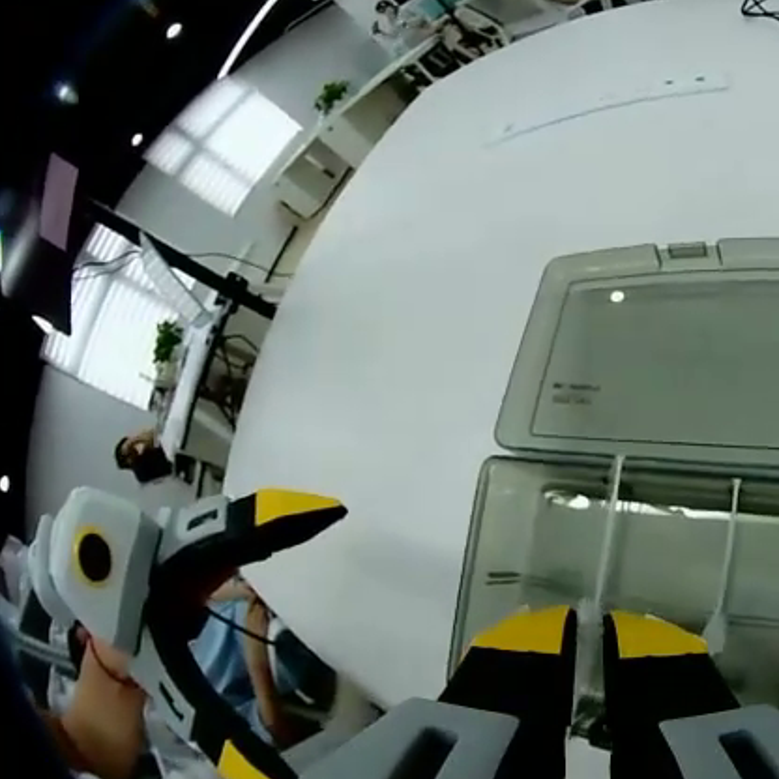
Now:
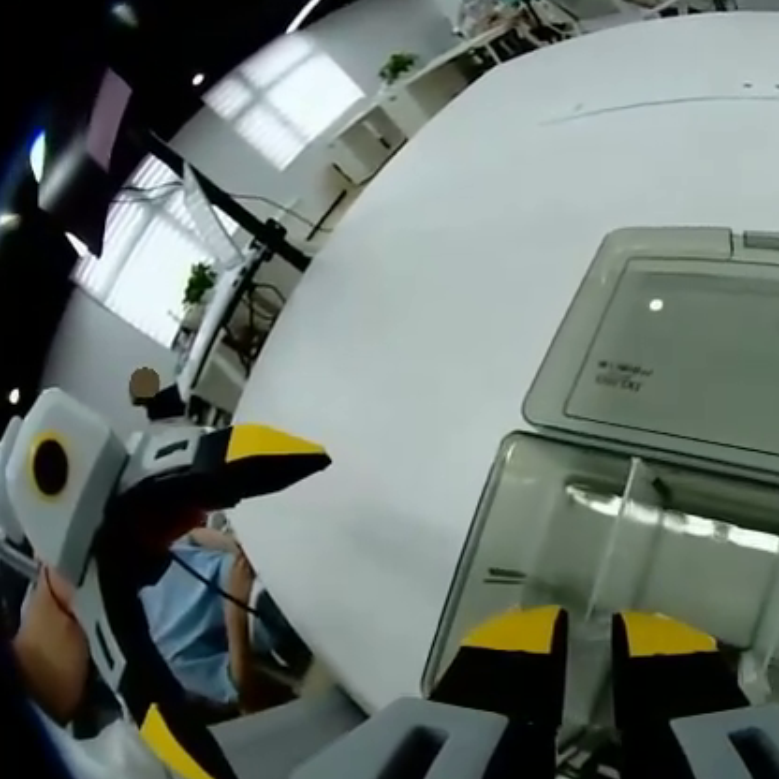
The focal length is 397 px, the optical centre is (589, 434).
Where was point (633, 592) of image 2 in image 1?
[611, 574]
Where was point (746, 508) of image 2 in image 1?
[698, 493]
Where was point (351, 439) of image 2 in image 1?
[348, 478]
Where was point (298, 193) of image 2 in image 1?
[251, 237]
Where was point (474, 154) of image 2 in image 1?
[418, 186]
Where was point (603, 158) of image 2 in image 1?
[539, 179]
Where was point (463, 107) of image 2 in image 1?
[401, 136]
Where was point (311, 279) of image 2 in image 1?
[280, 328]
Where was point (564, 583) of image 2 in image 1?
[553, 575]
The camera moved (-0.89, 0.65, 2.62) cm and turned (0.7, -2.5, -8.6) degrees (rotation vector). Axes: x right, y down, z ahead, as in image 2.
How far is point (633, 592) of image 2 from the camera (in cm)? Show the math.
Match in image 1: (611, 574)
Lens distortion: too large to triangulate
Depth ≈ 15.0 cm
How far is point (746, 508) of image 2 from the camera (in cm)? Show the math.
Match in image 1: (698, 493)
Lens distortion: too large to triangulate
Depth ≈ 13.3 cm
